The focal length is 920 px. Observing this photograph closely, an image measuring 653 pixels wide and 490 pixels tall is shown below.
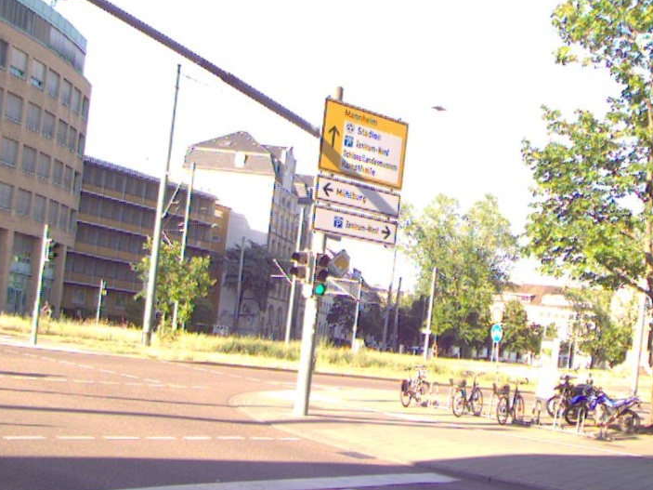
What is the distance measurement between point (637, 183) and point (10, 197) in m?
63.0

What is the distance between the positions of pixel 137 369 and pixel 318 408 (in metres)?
6.35

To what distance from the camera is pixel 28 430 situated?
11.0m

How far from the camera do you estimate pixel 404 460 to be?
1334cm

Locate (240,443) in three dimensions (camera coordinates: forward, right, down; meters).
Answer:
(12.76, -1.20, 2.69)

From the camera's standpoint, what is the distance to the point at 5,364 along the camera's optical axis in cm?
2046

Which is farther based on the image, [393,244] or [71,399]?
[393,244]

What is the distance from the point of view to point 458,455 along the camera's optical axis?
1441 centimetres

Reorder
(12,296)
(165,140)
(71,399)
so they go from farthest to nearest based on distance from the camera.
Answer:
(12,296), (165,140), (71,399)

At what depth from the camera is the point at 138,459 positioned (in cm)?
991

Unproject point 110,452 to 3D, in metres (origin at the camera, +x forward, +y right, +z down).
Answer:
(10.23, -2.41, 2.24)

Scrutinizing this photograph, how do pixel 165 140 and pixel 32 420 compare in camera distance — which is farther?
pixel 165 140

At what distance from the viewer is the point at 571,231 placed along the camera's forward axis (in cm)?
2721

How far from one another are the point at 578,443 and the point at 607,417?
187 cm

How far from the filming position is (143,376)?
911 inches

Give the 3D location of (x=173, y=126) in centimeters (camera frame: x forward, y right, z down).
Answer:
(3943, -633, -461)

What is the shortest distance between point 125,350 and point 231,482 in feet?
80.2

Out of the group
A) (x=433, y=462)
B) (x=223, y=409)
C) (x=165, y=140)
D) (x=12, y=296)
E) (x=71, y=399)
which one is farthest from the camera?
(x=12, y=296)

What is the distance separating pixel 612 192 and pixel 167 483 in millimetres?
21466

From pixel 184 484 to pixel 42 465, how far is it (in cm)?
135

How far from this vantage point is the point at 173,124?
39.5 m

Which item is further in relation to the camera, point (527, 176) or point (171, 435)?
point (527, 176)

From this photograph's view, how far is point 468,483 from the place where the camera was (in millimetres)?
12149
